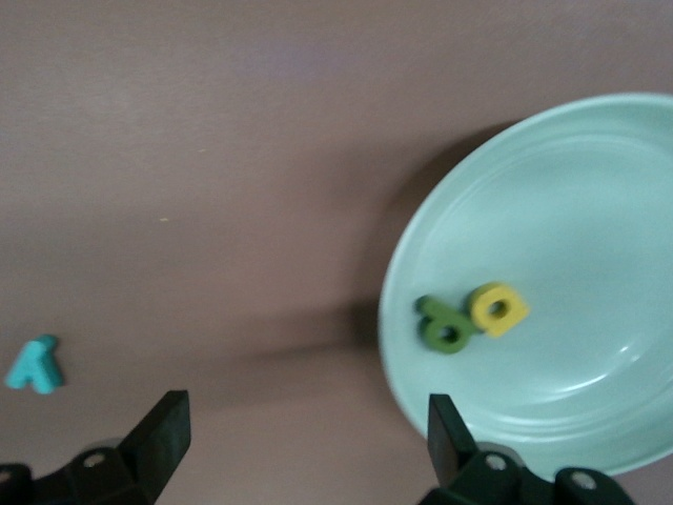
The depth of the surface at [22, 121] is 188 millimeters.
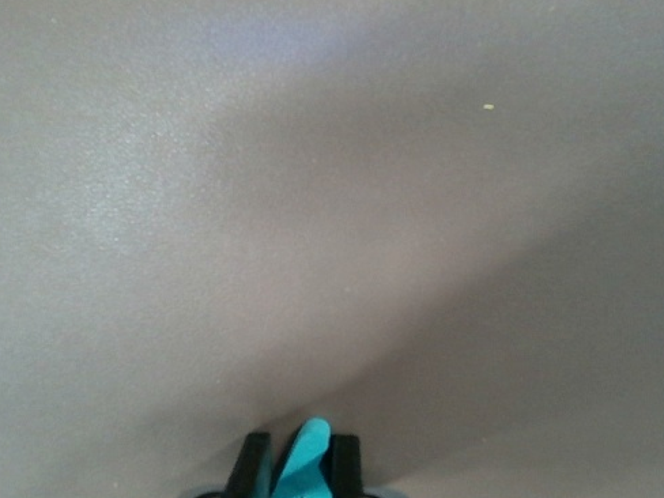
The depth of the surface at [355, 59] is 134 millimeters.
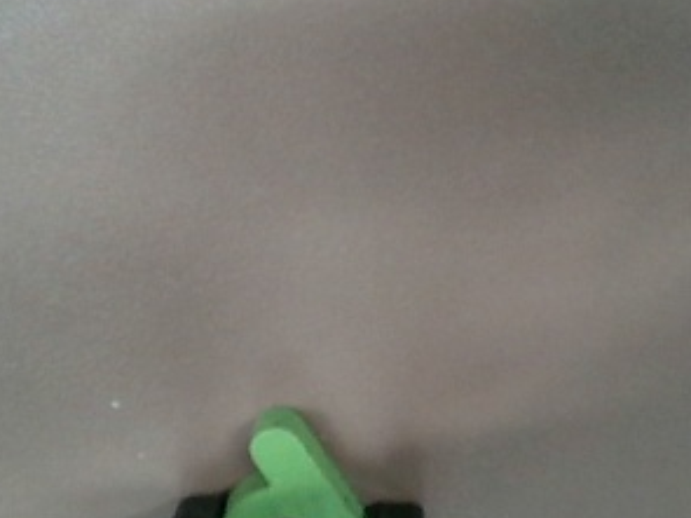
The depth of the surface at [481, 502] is 156 millimeters.
